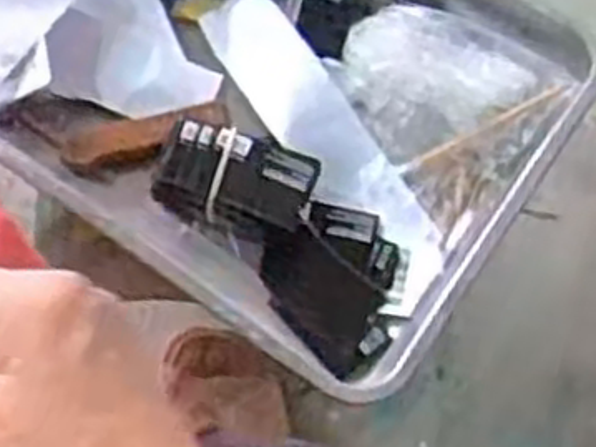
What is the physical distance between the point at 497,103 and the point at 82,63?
310mm

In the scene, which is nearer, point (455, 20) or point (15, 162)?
point (15, 162)

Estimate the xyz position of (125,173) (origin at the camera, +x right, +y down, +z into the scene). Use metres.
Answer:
(-0.127, -0.037, 0.862)

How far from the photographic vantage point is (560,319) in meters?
1.08

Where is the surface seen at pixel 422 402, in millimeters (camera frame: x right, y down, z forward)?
(108, 157, 1058)

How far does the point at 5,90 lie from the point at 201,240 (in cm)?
17.7

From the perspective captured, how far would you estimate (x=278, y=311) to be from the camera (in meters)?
0.84

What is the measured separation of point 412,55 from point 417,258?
0.493ft

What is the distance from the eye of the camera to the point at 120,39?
883 mm

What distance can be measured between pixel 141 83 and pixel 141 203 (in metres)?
0.09

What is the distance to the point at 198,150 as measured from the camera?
83.6cm

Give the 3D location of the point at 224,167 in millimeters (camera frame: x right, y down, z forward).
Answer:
(-51, -40, 826)

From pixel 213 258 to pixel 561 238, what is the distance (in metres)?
0.40

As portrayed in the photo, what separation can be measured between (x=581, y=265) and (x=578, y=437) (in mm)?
157

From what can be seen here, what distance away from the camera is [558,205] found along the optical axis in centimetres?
111.9

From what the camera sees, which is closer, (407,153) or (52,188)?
(52,188)

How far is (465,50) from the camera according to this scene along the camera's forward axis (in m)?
0.89

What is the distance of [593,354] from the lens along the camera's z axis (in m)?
1.10

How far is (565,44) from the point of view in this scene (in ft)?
3.05

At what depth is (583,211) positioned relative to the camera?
3.663ft
